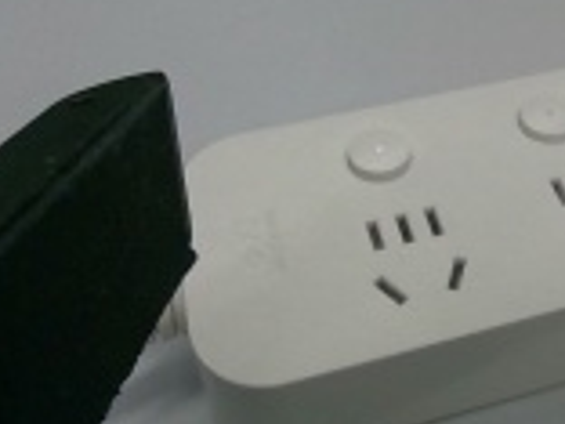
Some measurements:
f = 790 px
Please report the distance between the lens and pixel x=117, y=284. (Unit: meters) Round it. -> 0.09
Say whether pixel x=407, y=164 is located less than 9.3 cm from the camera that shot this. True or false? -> False
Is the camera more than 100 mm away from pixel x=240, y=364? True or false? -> True
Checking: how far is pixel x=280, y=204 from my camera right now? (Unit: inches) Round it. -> 7
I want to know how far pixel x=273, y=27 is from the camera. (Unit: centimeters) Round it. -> 27
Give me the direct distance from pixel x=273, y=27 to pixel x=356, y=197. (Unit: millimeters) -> 115
